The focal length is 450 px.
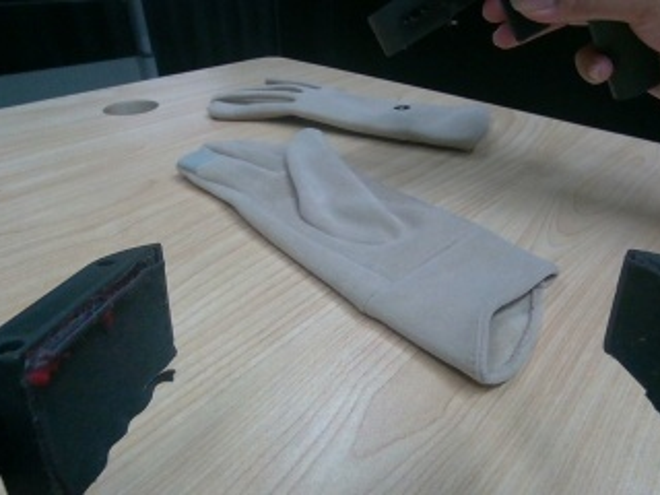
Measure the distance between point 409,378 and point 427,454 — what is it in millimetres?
30

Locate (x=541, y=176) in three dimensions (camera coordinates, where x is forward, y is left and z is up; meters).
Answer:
(0.304, -0.147, 0.049)

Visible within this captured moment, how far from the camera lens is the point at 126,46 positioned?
1627mm

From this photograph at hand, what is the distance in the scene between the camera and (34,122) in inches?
15.83

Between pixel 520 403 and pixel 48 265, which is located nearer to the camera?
pixel 520 403

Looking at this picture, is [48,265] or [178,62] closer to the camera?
[48,265]

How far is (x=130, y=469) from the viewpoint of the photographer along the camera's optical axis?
5.35 inches

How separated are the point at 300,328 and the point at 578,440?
0.351ft

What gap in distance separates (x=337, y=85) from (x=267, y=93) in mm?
122

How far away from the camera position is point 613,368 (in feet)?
0.54

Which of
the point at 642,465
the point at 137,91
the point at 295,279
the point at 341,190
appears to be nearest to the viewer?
the point at 642,465

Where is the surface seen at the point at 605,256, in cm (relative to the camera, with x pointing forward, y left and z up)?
(22.5, -14.2, -0.5)

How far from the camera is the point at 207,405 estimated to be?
6.11 inches

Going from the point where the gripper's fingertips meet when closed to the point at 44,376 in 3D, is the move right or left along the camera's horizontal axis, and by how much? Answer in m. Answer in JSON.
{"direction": "left", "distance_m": 0.051}

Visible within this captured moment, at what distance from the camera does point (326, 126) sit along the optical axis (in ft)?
1.27

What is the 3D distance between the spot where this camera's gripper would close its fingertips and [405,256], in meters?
0.12

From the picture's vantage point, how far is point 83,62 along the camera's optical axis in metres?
1.56

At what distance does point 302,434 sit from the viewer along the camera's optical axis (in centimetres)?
14.6

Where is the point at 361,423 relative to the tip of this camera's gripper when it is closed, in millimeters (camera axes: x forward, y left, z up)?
(35, 3, -51)

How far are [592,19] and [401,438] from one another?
0.22 m

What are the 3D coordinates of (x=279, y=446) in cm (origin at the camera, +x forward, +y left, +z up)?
(14.2, 1.6, -6.3)

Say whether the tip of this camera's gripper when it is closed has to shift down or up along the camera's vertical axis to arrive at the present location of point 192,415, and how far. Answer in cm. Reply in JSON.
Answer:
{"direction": "down", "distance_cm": 4.9}

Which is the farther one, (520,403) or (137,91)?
(137,91)

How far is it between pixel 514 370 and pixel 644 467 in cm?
4.7

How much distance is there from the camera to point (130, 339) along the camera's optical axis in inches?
3.09

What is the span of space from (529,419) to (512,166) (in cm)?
21.8

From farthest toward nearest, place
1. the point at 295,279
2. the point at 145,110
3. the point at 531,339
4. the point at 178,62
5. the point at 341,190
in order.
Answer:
the point at 178,62, the point at 145,110, the point at 341,190, the point at 295,279, the point at 531,339
